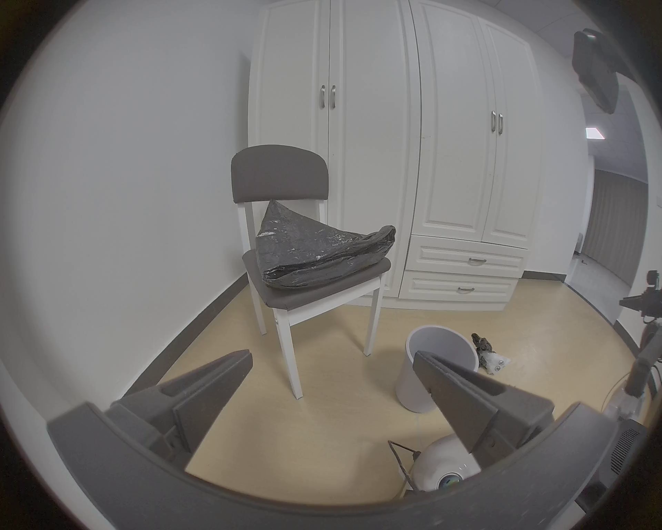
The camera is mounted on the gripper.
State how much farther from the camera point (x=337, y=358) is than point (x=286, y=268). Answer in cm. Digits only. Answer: 38.4
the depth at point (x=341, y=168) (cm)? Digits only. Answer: 72.5
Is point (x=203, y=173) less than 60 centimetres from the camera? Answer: no
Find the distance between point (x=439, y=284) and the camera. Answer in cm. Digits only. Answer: 88.4
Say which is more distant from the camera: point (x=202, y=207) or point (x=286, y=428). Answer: point (x=202, y=207)
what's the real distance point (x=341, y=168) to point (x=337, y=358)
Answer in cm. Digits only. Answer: 81.6
